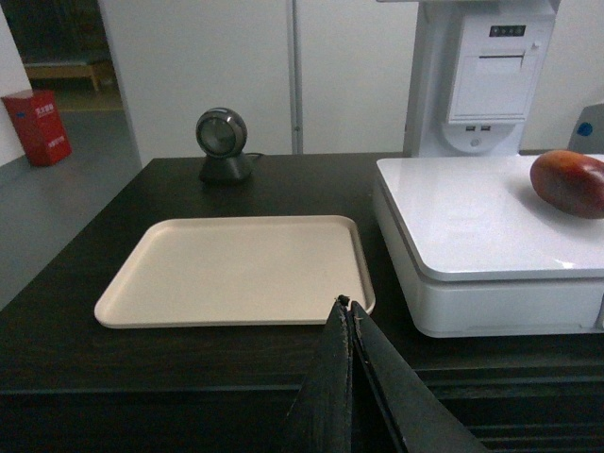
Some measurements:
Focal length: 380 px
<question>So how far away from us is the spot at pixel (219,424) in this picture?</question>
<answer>359 millimetres</answer>
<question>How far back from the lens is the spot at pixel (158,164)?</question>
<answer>804 millimetres</answer>
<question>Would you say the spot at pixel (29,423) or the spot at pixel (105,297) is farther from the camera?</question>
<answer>The spot at pixel (105,297)</answer>
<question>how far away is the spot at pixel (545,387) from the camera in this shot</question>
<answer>344 millimetres</answer>
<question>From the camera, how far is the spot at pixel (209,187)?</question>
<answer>700 millimetres</answer>
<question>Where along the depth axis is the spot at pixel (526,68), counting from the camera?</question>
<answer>534 millimetres</answer>
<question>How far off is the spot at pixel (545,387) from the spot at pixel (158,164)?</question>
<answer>763 millimetres</answer>
